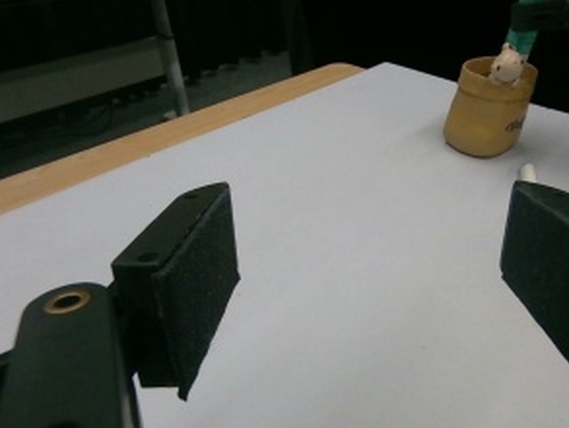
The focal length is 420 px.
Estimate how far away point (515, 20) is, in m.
0.368
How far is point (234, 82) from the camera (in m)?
2.365
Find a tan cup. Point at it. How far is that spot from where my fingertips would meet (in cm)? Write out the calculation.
Where the fingertips would meet: at (360, 211), depth ≈ 10.8 cm
Tan cup: at (488, 106), depth ≈ 39.5 cm
Forward = object depth - fingertip depth = 39.5 - 10.8 = 28.7 cm
Right of the fingertips ≈ 13.3 cm
Down from the fingertips ≈ -11.2 cm
Distance = √(forward² + right² + down²) = √(28.7² + 13.3² + (-11.2)²) = 33.6 cm
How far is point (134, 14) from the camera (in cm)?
196.4
